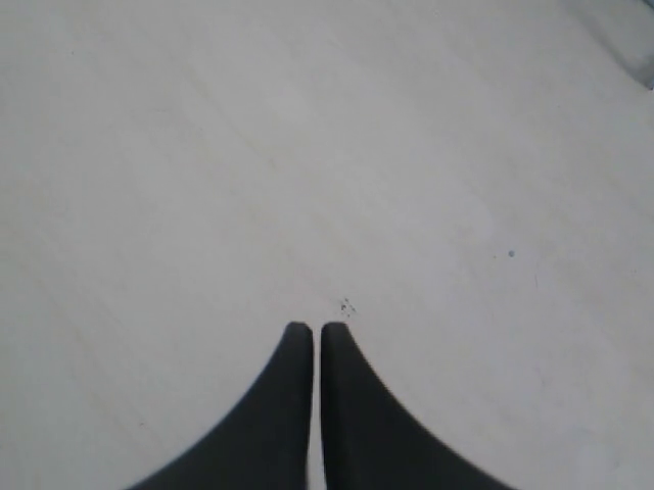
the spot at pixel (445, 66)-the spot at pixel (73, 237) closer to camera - The spot at pixel (73, 237).
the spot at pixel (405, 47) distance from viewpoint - 42.2 cm.
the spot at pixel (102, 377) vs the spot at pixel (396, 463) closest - The spot at pixel (396, 463).
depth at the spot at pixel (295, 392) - 8.4 cm.
